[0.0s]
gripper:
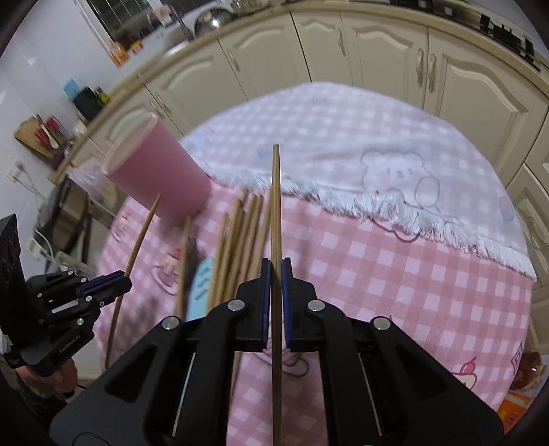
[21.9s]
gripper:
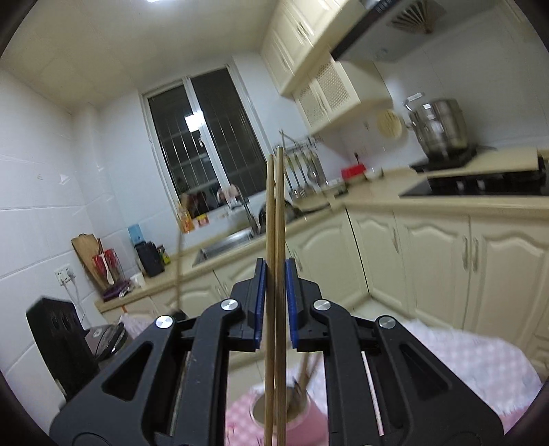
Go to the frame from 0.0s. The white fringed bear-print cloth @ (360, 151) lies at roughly 200 millimeters from the camera.
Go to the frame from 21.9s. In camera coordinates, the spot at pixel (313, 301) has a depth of 89 millimeters.
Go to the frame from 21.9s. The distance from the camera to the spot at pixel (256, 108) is 1679 millimeters.
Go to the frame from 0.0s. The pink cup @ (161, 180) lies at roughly 182 millimeters from the camera.
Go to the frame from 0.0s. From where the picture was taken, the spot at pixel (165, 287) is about 196 millimeters away.
